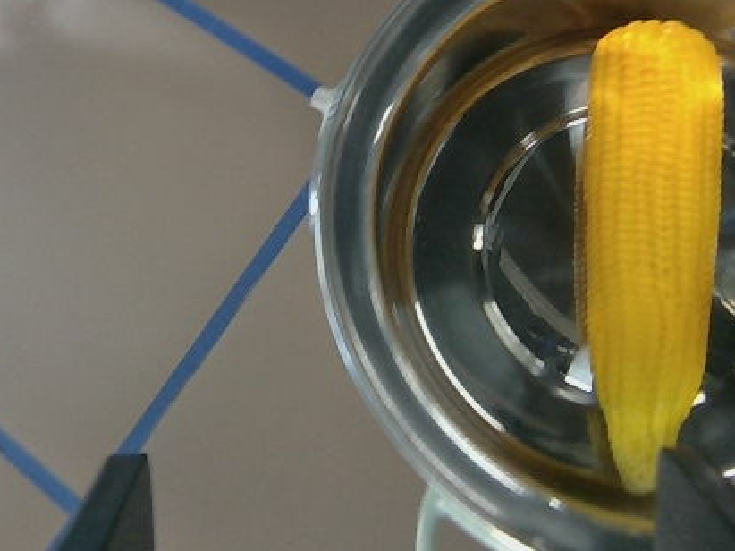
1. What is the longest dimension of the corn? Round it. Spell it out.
Eighteen centimetres.
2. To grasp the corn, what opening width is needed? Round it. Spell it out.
Five centimetres.
